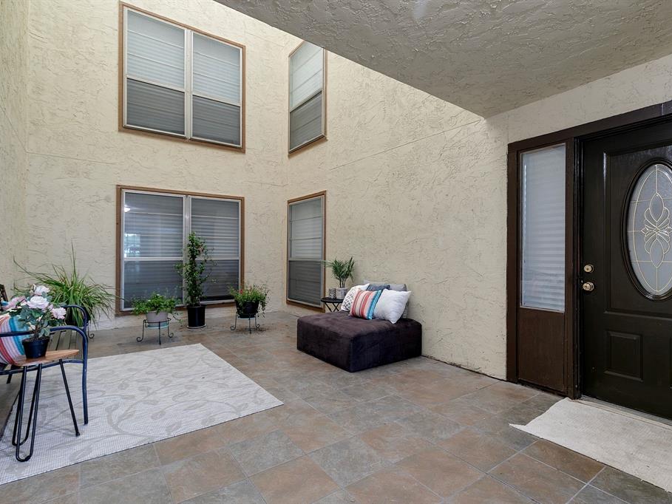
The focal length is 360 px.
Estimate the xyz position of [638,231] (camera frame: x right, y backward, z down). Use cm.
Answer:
(224, -260, -15)

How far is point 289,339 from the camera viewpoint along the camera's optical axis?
4.85m

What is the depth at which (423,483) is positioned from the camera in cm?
184

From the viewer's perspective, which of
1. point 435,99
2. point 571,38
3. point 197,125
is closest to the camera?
point 571,38

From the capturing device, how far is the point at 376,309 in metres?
4.12

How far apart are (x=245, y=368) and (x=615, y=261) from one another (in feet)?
11.1

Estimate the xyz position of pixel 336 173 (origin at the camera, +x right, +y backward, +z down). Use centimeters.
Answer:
(1, -565, -123)

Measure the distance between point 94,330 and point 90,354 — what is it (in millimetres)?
1423

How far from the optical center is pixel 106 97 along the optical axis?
5.57m

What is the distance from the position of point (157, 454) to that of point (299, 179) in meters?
5.18

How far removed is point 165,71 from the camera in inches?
237

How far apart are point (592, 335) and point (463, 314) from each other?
113 cm

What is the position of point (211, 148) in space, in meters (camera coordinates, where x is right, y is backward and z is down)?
(-2.17, -6.40, -1.81)

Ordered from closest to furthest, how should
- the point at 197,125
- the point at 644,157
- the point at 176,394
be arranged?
the point at 644,157 < the point at 176,394 < the point at 197,125

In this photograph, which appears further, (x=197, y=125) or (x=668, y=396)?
(x=197, y=125)

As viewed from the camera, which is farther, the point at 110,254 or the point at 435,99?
the point at 110,254

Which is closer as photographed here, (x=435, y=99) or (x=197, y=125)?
(x=435, y=99)

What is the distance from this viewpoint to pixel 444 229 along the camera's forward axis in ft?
12.8

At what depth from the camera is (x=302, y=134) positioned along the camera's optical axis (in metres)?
6.56

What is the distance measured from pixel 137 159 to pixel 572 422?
6.35 m

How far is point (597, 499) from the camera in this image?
169cm

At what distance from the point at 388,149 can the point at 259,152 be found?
3.09 meters

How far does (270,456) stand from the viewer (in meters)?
2.10
